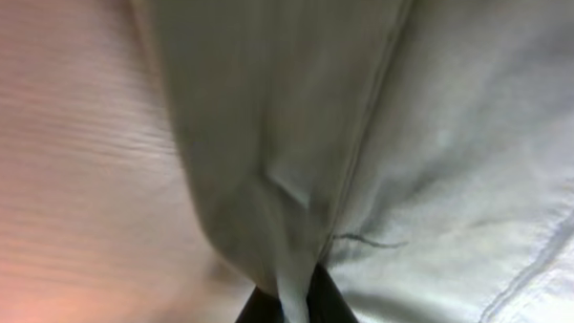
Tell which is farther away: the spot at pixel x=163, y=181 or the spot at pixel x=41, y=295. The spot at pixel x=41, y=295 lies farther out.
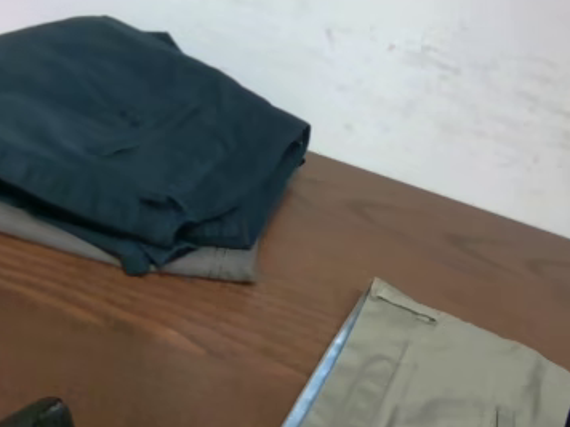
Tell which is farther away: the spot at pixel x=561, y=61 or the spot at pixel x=133, y=381. The spot at pixel x=561, y=61 lies farther out.
